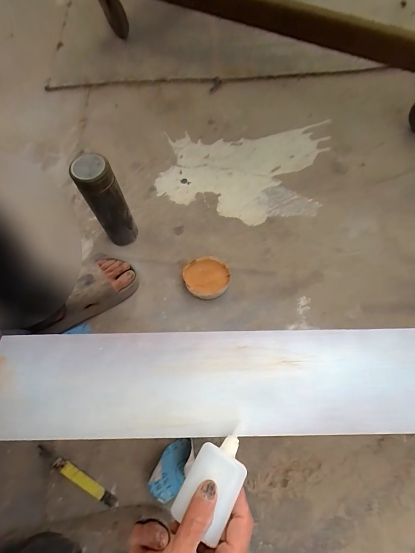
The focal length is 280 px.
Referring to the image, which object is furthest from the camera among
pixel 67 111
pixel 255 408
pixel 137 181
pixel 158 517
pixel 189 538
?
pixel 67 111

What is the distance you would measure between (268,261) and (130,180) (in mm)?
411

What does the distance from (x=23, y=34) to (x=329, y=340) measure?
1495 mm

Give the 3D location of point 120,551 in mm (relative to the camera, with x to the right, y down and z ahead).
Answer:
(-121, 383, 384)

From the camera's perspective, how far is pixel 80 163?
0.487 m

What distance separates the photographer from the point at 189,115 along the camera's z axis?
84.0 cm

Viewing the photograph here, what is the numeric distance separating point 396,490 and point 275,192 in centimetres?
62.8

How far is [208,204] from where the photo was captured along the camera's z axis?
704 millimetres

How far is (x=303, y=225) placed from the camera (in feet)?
2.161

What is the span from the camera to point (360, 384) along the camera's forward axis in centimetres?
33.7

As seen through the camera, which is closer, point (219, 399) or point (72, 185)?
point (219, 399)

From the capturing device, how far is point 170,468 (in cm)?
46.8

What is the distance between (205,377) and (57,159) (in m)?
0.781

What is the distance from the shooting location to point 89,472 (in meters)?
0.471

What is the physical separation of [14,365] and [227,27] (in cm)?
101.7

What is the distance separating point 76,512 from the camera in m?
0.447

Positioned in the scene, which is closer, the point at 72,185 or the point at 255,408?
the point at 255,408

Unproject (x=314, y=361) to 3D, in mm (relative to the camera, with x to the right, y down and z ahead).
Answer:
(133, 106, 346)

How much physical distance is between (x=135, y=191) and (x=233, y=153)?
0.286m

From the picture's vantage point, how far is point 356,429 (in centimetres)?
31.6

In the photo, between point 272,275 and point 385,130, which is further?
point 385,130

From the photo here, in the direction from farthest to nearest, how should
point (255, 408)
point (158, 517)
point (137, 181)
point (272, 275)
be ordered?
point (137, 181), point (272, 275), point (158, 517), point (255, 408)

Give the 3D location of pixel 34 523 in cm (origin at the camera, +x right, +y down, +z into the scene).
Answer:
(-27.4, 39.1, 43.6)
